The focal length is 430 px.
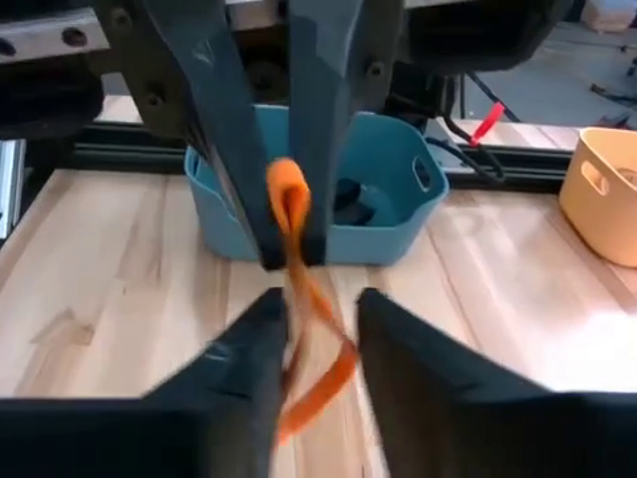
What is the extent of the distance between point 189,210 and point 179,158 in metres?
0.070

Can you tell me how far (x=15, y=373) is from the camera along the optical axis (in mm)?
254

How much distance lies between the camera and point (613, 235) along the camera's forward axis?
1.347 ft

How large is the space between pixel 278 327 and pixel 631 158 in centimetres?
54.0

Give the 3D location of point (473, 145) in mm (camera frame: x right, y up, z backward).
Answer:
(166, 101, -477)

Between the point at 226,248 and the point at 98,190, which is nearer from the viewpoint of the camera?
the point at 226,248

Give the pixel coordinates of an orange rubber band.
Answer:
(303,306)

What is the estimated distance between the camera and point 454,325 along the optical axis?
0.338m

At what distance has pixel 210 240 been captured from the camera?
0.346m

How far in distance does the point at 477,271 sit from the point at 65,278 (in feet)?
1.121

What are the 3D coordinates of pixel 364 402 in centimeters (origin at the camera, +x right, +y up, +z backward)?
(2.9, -10.4, -27.8)

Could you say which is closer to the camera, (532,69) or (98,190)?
(98,190)

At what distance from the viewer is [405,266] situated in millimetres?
383

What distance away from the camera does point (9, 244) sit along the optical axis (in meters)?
0.335

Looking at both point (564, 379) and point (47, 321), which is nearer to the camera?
point (47, 321)

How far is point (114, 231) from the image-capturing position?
0.366m

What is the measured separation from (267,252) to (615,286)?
426 mm

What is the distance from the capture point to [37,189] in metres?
0.395
